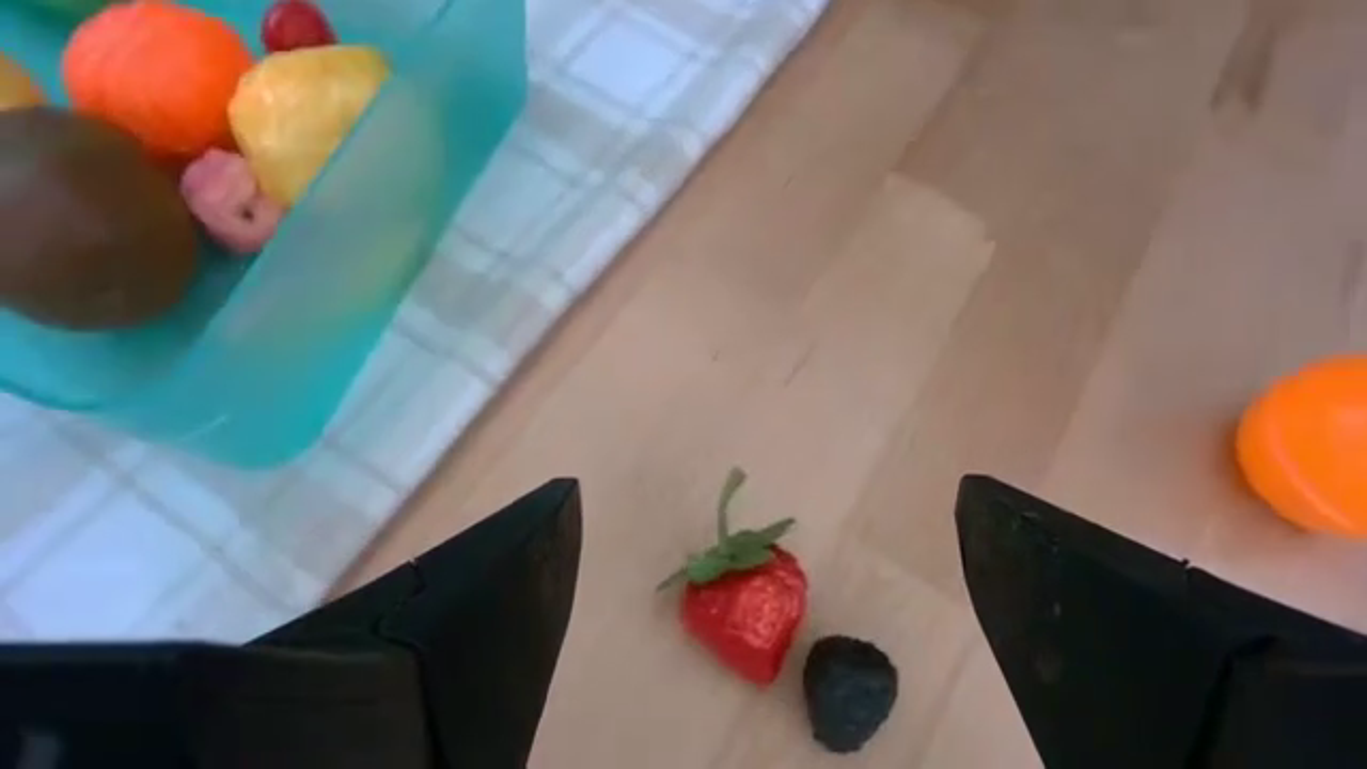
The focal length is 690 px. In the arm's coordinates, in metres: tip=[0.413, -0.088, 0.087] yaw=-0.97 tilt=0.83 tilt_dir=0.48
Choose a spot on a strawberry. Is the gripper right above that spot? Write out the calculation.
Strawberry: at (746, 609)
Spot straight below the gripper: (696, 596)
Error right in the image ≈ 0.011 m
Error up in the image ≈ -0.004 m
Image right, in the arm's axes = (cos(yaw), sin(yaw)) = (cos(-0.97), sin(-0.97)) = (0.565, -0.825)
Image up, in the arm's axes = (-sin(yaw), cos(yaw)) = (0.825, 0.565)
Move = error right · image right + error up · image up = 0.011 · (0.565, -0.825) + (-0.004) · (0.825, 0.565) = (0.003, -0.011) m
New position = tip + move = (0.413, -0.088) + (0.003, -0.011) = (0.416, -0.099) m
Distance to move = √(0.003² + (-0.011)²) = 0.011 m
Lined up (within 0.02 m)? 0.011 < 0.02, so yes
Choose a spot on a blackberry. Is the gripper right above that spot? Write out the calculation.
Blackberry: at (849, 691)
Spot straight below the gripper: (696, 596)
Error right in the image ≈ 0.038 m
Error up in the image ≈ -0.021 m
Image right, in the arm's axes = (cos(yaw), sin(yaw)) = (cos(-0.97), sin(-0.97)) = (0.565, -0.825)
Image up, in the arm's axes = (-sin(yaw), cos(yaw)) = (0.825, 0.565)
Move = error right · image right + error up · image up = 0.038 · (0.565, -0.825) + (-0.021) · (0.825, 0.565) = (0.004, -0.043) m
New position = tip + move = (0.413, -0.088) + (0.004, -0.043) = (0.417, -0.131) m
Distance to move = √(0.004² + (-0.043)²) = 0.043 m
Lined up (within 0.02 m)? 0.043 ≥ 0.02, so no
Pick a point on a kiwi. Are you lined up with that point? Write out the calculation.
Kiwi: at (80, 214)
Spot straight below the gripper: (696, 596)
Error right in the image ≈ -0.160 m
Error up in the image ≈ 0.085 m
Image right, in the arm's axes = (cos(yaw), sin(yaw)) = (cos(-0.97), sin(-0.97)) = (0.565, -0.825)
Image up, in the arm's axes = (-sin(yaw), cos(yaw)) = (0.825, 0.565)
Move = error right · image right + error up · image up = -0.160 · (0.565, -0.825) + 0.085 · (0.825, 0.565) = (-0.020, 0.180) m
New position = tip + move = (0.413, -0.088) + (-0.020, 0.180) = (0.393, 0.092) m
Distance to move = √((-0.020)² + 0.180²) = 0.181 m
Lined up (within 0.02 m)? 0.181 ≥ 0.02, so no
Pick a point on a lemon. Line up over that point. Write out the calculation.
Lemon: at (304, 114)
Spot straight below the gripper: (696, 596)
Error right in the image ≈ -0.113 m
Error up in the image ≈ 0.121 m
Image right, in the arm's axes = (cos(yaw), sin(yaw)) = (cos(-0.97), sin(-0.97)) = (0.565, -0.825)
Image up, in the arm's axes = (-sin(yaw), cos(yaw)) = (0.825, 0.565)
Move = error right · image right + error up · image up = -0.113 · (0.565, -0.825) + 0.121 · (0.825, 0.565) = (0.036, 0.162) m
New position = tip + move = (0.413, -0.088) + (0.036, 0.162) = (0.449, 0.074) m
Distance to move = √(0.036² + 0.162²) = 0.166 m
Already lined up (within 0.02 m)? 0.166 ≥ 0.02, so no
